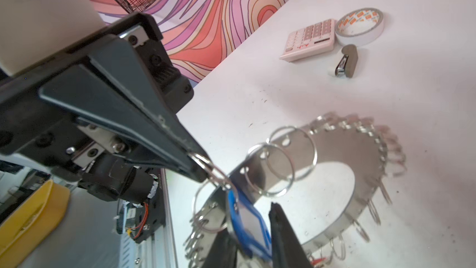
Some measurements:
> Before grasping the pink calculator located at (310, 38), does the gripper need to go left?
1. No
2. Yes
1.
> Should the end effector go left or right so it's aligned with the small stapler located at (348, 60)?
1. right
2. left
1.
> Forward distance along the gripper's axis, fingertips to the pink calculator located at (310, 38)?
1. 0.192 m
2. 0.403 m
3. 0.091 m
2.
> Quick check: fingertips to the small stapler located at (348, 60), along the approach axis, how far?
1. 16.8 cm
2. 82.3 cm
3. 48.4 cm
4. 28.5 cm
4.
